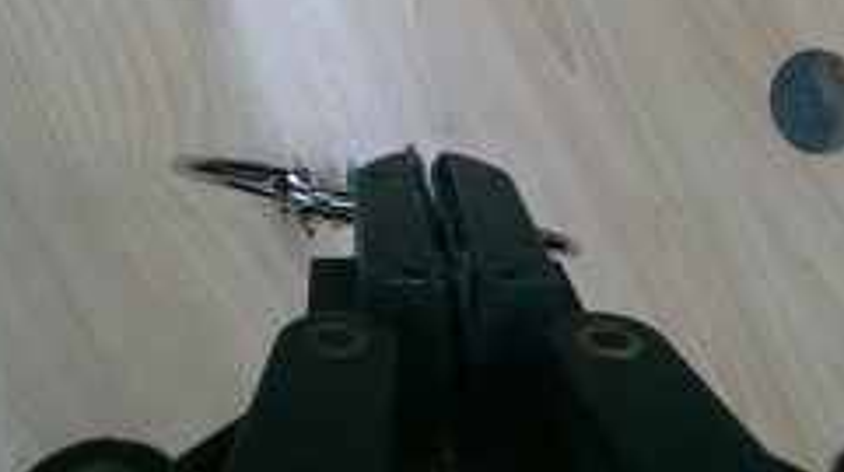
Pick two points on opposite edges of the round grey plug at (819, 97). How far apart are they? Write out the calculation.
True size: about 4.8 cm
Edges: (819, 50), (819, 152)
Size in pixels = 152 - 50 = 102 px
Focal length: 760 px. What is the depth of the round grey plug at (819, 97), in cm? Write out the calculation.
Depth = focal length * true size / size in pixels = 760 * 4.8 / 102 = 35.8 cm
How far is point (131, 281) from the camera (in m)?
0.305
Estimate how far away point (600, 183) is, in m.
0.335
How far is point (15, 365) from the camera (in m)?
0.298
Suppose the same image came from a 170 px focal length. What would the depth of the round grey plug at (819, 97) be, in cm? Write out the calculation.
Depth = focal length * true size / size in pixels = 170 * 4.8 / 102 = 8.0 cm
